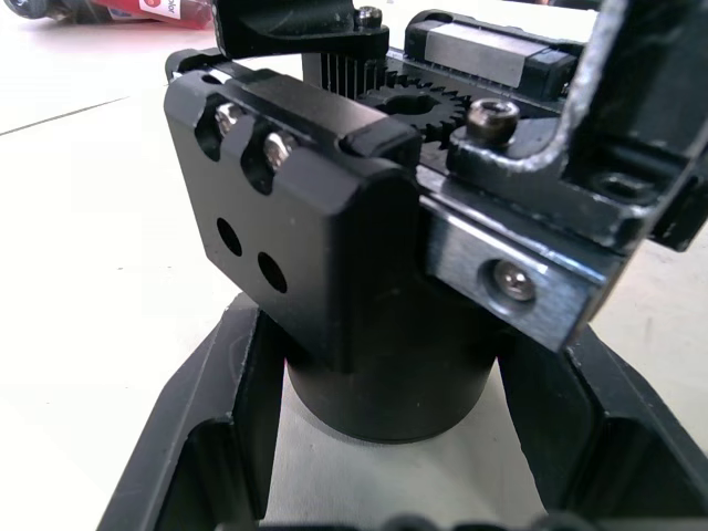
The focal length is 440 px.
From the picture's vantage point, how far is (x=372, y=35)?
0.072 meters

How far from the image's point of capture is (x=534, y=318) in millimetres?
53

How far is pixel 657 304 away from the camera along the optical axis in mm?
125

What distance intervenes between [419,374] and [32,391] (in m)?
0.090

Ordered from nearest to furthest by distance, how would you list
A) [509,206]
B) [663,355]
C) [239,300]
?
1. [509,206]
2. [239,300]
3. [663,355]

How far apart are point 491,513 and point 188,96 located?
9.3 cm

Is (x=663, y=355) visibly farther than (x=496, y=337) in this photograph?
Yes

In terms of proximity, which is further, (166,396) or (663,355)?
(663,355)

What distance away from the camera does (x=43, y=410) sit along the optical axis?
0.095 m

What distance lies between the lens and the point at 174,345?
0.109m

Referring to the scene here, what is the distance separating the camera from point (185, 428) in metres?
0.057

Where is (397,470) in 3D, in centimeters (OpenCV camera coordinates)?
(0.9, 4.3, 9.0)

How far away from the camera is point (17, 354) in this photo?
0.106 metres

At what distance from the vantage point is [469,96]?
6.8 centimetres

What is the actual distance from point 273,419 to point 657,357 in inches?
3.89

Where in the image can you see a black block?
(281,211)

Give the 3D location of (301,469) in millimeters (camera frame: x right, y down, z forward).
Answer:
(-11, 43, 90)

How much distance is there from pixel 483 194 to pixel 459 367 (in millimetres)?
35
